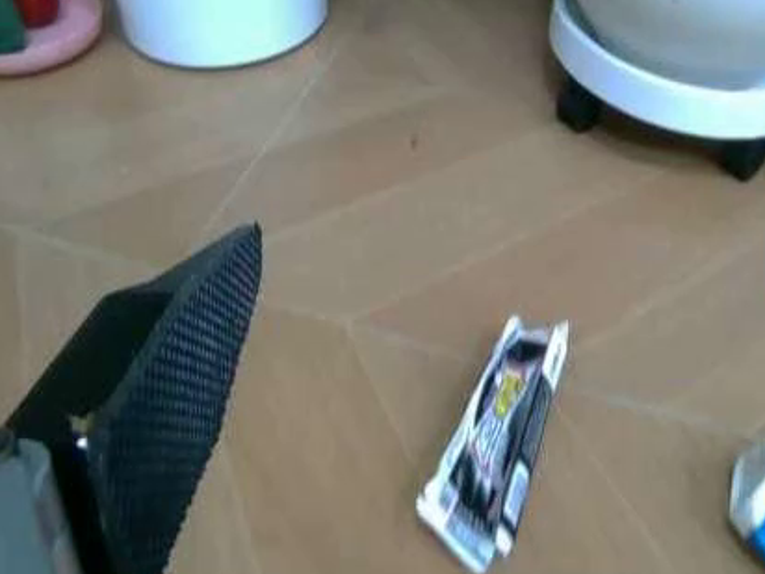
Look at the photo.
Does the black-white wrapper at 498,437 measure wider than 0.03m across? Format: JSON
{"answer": true}
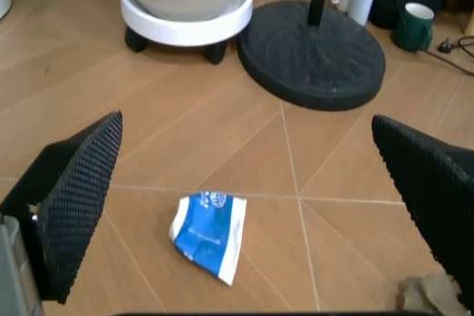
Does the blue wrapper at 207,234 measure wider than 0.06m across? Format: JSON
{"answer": true}
